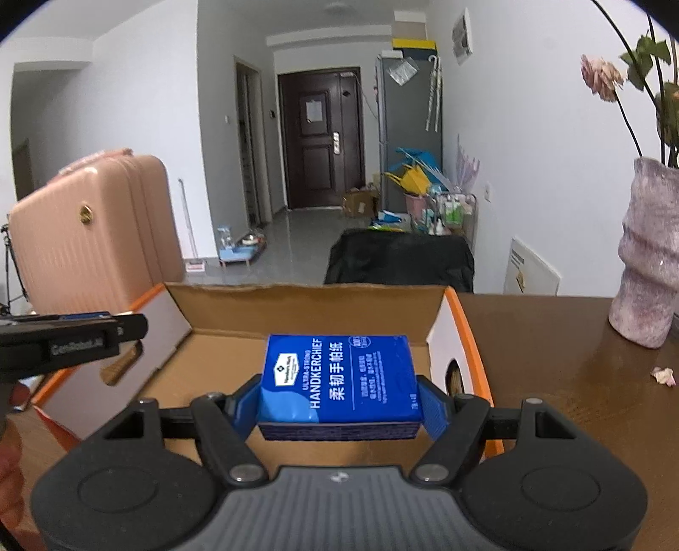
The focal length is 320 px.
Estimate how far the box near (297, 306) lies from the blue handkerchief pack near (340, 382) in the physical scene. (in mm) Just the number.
209
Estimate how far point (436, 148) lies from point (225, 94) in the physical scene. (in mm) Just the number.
2068
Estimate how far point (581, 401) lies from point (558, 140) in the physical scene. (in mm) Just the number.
947
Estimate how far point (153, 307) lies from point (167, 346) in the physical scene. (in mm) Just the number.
48
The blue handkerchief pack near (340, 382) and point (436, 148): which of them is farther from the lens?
point (436, 148)
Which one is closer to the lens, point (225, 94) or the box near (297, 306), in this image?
box near (297, 306)
